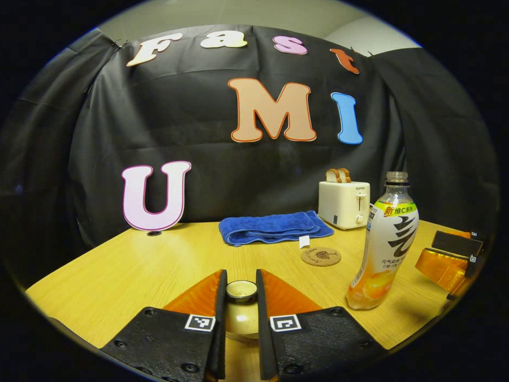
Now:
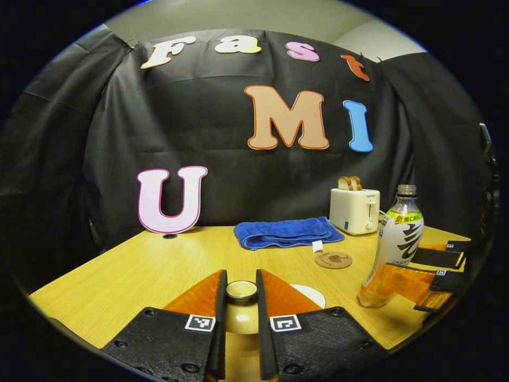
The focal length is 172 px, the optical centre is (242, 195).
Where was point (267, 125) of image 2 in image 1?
[251, 117]
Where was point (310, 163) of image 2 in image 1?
[297, 156]
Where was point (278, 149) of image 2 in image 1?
[263, 141]
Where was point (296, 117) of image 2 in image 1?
[282, 109]
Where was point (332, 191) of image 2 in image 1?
[321, 184]
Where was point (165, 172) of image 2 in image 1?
[149, 169]
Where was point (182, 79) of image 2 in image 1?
[166, 74]
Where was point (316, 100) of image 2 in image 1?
[303, 92]
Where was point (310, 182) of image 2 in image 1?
[299, 176]
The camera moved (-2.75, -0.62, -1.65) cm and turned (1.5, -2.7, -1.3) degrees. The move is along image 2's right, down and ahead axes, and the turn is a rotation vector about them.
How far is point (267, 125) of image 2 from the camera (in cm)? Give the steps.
Match in image 1: (251, 117)
Lens distortion: too large to triangulate
Depth by eye ≈ 62.4 cm
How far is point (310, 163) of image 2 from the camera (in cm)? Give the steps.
Match in image 1: (297, 156)
Lens distortion: too large to triangulate
Depth by eye ≈ 66.6 cm
